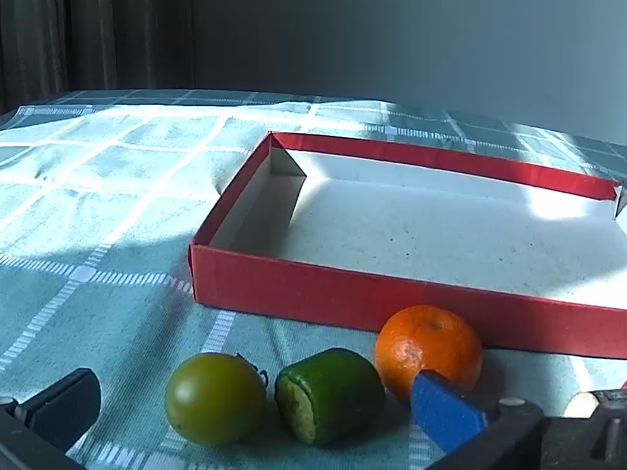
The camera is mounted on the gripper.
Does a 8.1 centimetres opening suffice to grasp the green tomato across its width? yes
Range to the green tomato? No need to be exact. 15 centimetres
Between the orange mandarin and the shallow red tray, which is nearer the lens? the orange mandarin
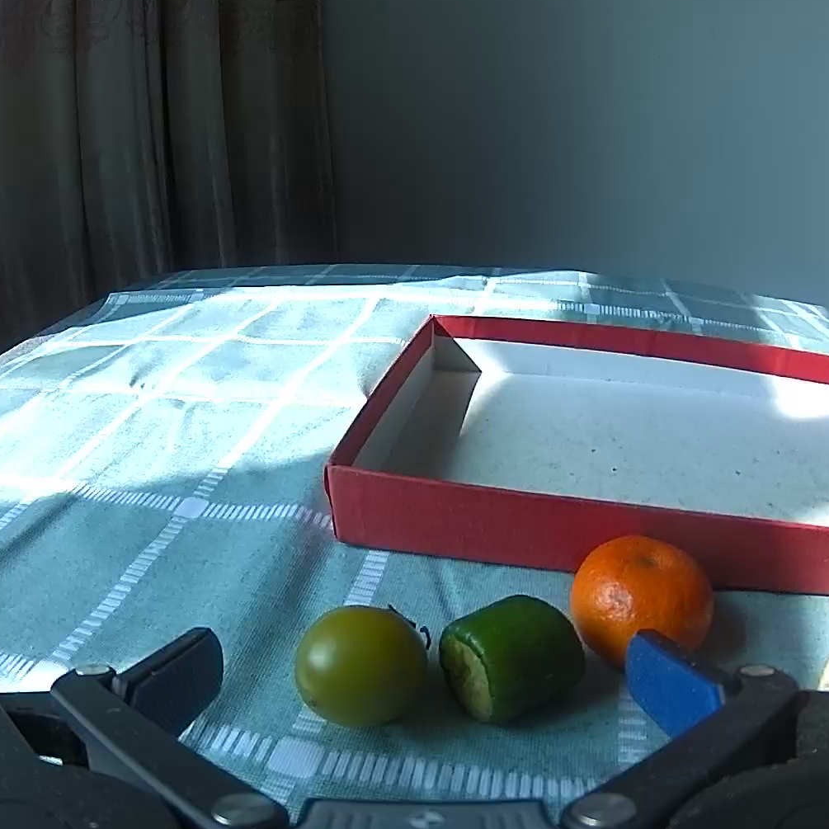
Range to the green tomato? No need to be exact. 15 centimetres
